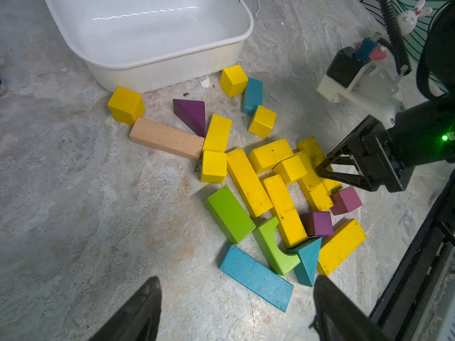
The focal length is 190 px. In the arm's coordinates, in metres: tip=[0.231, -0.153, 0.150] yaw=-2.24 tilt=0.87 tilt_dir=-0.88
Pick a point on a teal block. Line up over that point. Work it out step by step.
Teal block: at (240, 266)
Where the gripper would land: (209, 265)
Error right in the picture ≈ 0.034 m
Error up in the picture ≈ -0.001 m
Picture right, in the arm's axes = (cos(yaw), sin(yaw)) = (cos(-2.24), sin(-2.24)) = (-0.620, -0.784)
Picture up, in the arm's axes = (-sin(yaw), cos(yaw)) = (0.784, -0.620)
Move = error right * picture right + error up * picture up = 0.034 * (-0.620, -0.784) + (-0.001) * (0.784, -0.620) = (-0.022, -0.026) m
New position = tip + move = (0.231, -0.153) + (-0.022, -0.026) = (0.209, -0.179) m
Distance to move = sqrt((-0.022)^2 + (-0.026)^2) = 0.034 m
Lined up to begin with (within 0.02 m)? 0.034 >= 0.02, so no
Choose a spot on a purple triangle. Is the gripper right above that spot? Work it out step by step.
Purple triangle: at (188, 109)
Where the gripper would land: (209, 265)
Error right in the picture ≈ -0.039 m
Error up in the picture ≈ 0.178 m
Picture right, in the arm's axes = (cos(yaw), sin(yaw)) = (cos(-2.24), sin(-2.24)) = (-0.620, -0.784)
Picture up, in the arm's axes = (-sin(yaw), cos(yaw)) = (0.784, -0.620)
Move = error right * picture right + error up * picture up = -0.039 * (-0.620, -0.784) + 0.178 * (0.784, -0.620) = (0.164, -0.080) m
New position = tip + move = (0.231, -0.153) + (0.164, -0.080) = (0.395, -0.233) m
Distance to move = sqrt(0.164^2 + (-0.080)^2) = 0.182 m
Lined up (within 0.02 m)? 0.182 >= 0.02, so no
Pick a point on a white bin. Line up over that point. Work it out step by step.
White bin: at (148, 44)
Where the gripper would land: (209, 265)
Error right in the picture ≈ -0.109 m
Error up in the picture ≈ 0.297 m
Picture right, in the arm's axes = (cos(yaw), sin(yaw)) = (cos(-2.24), sin(-2.24)) = (-0.620, -0.784)
Picture up, in the arm's axes = (-sin(yaw), cos(yaw)) = (0.784, -0.620)
Move = error right * picture right + error up * picture up = -0.109 * (-0.620, -0.784) + 0.297 * (0.784, -0.620) = (0.300, -0.099) m
New position = tip + move = (0.231, -0.153) + (0.300, -0.099) = (0.531, -0.252) m
Distance to move = sqrt(0.300^2 + (-0.099)^2) = 0.316 m
Lined up to begin with (within 0.02 m)? 0.316 >= 0.02, so no
